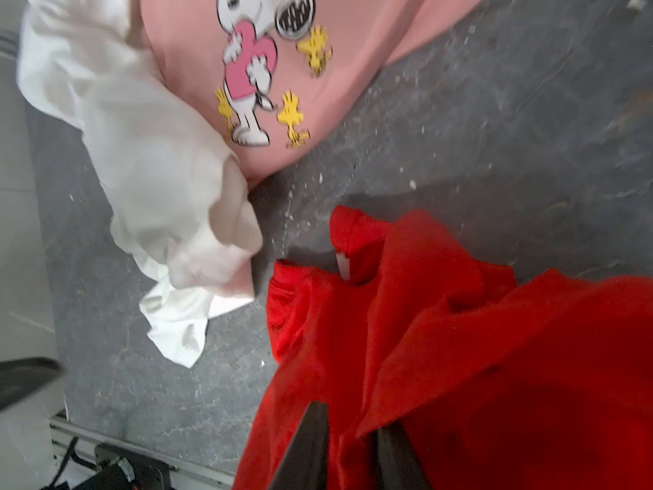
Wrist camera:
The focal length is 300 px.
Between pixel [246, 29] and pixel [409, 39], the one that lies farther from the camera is pixel [246, 29].
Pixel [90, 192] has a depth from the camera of 49.9 centimeters.
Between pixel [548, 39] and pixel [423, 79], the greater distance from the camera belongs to pixel [423, 79].
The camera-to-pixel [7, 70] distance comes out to 67.5 centimeters.
